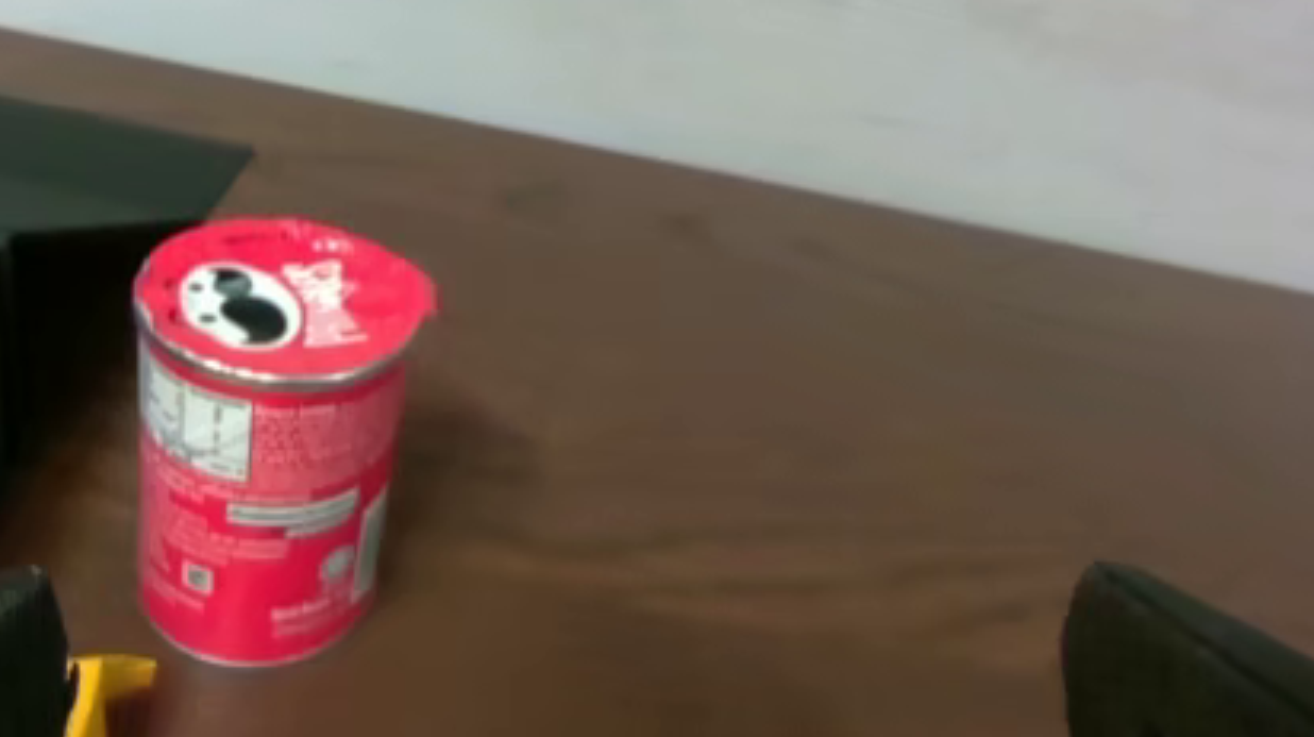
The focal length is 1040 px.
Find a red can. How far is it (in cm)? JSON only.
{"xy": [285, 304], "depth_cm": 25.4}
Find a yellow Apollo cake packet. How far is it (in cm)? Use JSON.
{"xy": [116, 674], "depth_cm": 24.8}
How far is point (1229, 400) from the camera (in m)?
0.51
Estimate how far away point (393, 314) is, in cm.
25.8
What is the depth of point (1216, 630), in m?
0.08
